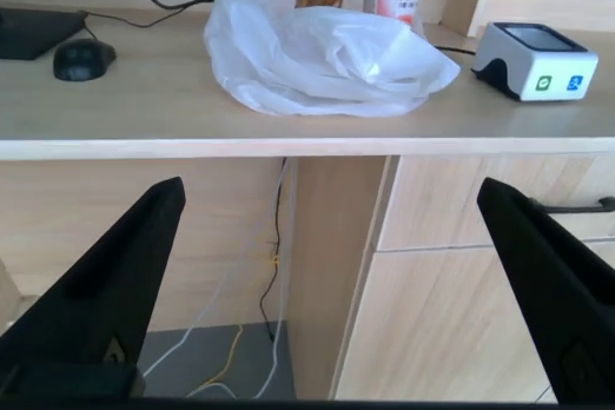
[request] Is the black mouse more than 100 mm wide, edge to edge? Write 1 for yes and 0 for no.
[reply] 0
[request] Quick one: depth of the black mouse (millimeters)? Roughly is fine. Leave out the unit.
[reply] 405
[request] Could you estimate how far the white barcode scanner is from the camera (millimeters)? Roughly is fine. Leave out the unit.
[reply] 428
